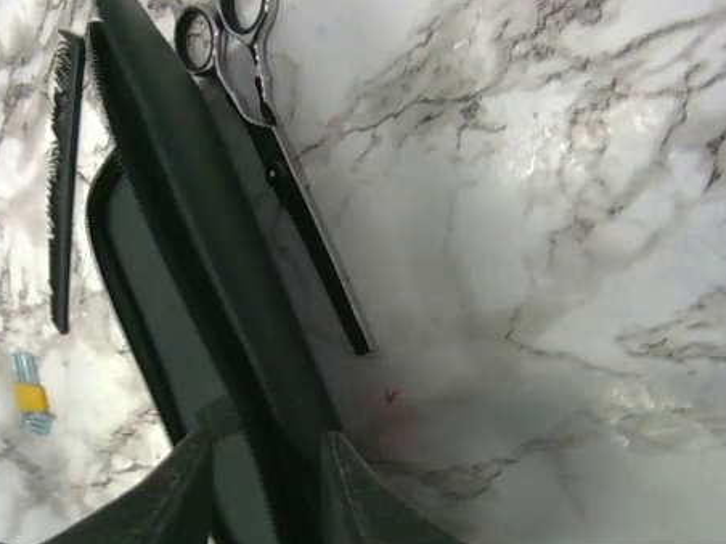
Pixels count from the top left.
Query: Robot, how far forward along the tool axis is the silver scissors from your fingertips? (in inches) Number only.
Result: 6.6
Query: Which way must you shift to be aligned with the silver scissors: left or right?
Result: left
